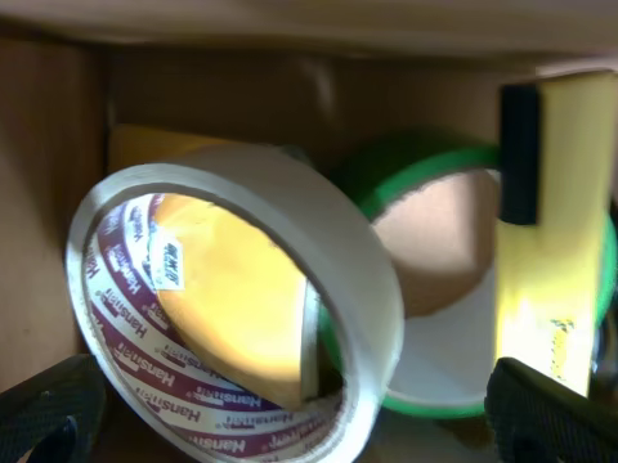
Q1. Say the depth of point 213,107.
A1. Approximately 155 mm.

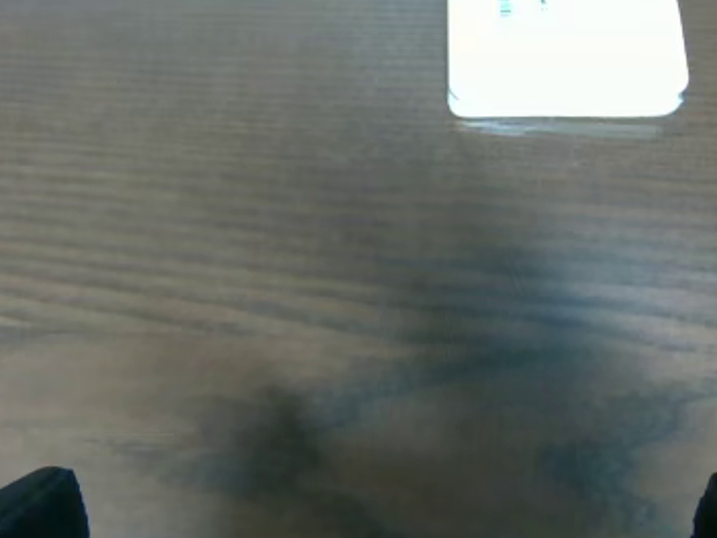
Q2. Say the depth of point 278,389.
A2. Approximately 196 mm.

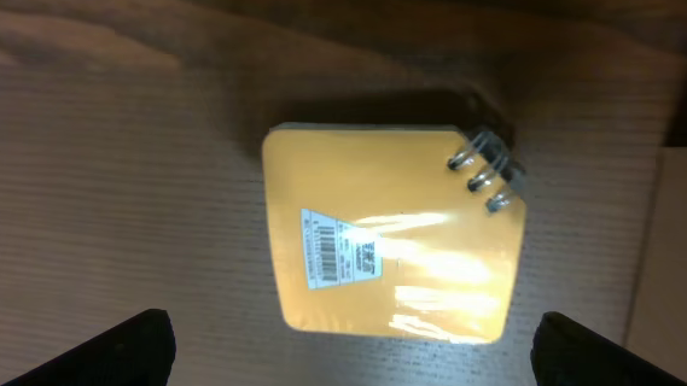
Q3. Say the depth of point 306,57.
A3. Approximately 123 mm.

